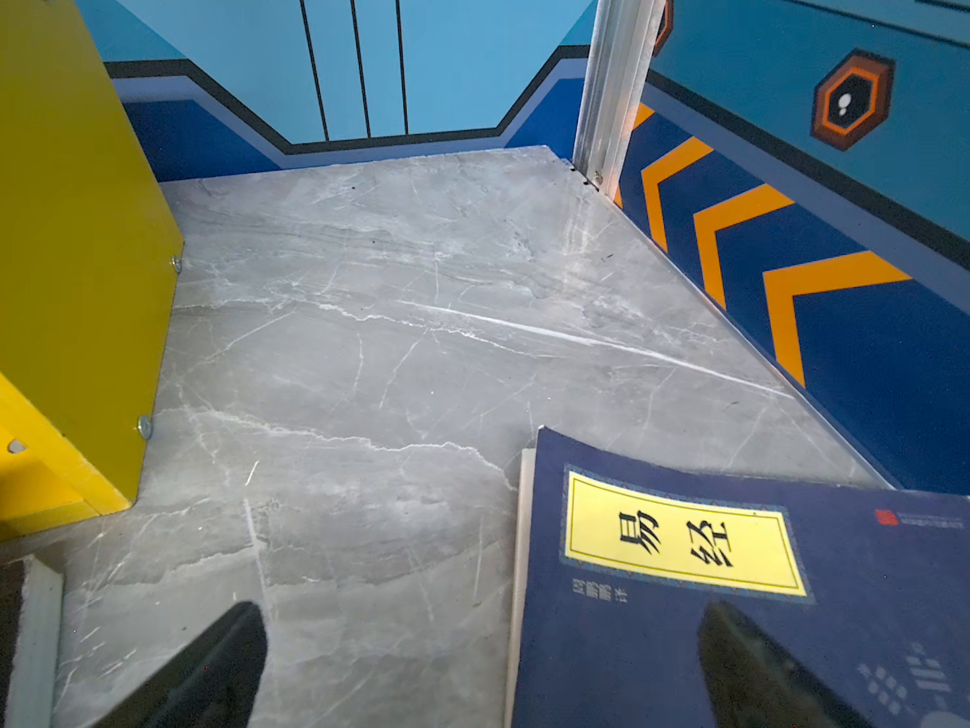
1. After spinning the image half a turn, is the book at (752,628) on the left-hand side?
yes
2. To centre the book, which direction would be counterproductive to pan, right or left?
left
